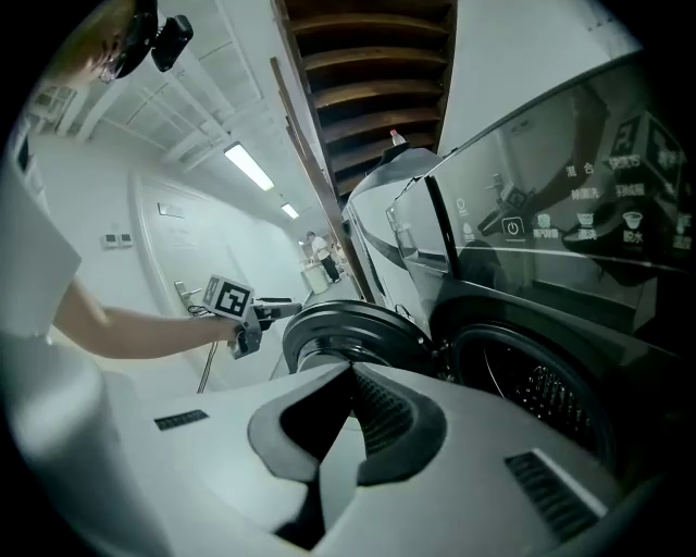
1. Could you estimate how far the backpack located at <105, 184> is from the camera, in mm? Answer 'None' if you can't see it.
None
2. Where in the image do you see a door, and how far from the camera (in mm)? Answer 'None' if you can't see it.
<348, 327>, 394mm
